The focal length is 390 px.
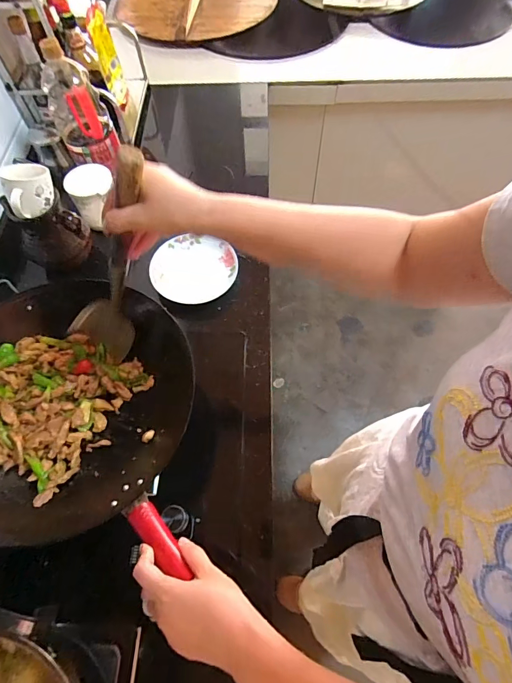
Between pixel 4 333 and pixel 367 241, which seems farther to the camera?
pixel 4 333

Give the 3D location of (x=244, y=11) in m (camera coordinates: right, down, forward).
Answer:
(-0.038, -1.053, 1.255)

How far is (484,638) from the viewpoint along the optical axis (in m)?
0.221

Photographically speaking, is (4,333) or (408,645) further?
(4,333)

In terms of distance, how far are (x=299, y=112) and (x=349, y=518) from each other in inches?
47.50

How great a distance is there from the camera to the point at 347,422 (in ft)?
4.918

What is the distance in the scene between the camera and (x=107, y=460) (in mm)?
565

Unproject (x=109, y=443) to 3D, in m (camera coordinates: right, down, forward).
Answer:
(-0.217, 0.152, 0.582)

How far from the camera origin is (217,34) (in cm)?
123.4

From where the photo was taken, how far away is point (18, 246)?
0.758 metres

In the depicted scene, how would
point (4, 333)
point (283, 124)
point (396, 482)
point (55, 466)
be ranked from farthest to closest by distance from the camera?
point (283, 124)
point (4, 333)
point (55, 466)
point (396, 482)

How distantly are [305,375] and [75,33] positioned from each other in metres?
1.218

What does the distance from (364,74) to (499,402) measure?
1.260 metres

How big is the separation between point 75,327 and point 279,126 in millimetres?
1033

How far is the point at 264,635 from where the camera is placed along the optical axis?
345mm

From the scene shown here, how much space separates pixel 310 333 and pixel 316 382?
21.1 cm

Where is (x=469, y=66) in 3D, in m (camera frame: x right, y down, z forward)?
(0.651, -0.839, 1.198)

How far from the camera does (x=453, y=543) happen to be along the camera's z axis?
0.258 metres

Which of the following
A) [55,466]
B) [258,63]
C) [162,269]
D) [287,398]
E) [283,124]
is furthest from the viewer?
[287,398]

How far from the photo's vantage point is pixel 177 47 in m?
1.193

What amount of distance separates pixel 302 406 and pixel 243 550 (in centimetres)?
54.1

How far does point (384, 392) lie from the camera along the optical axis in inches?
61.86

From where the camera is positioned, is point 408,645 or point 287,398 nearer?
point 408,645
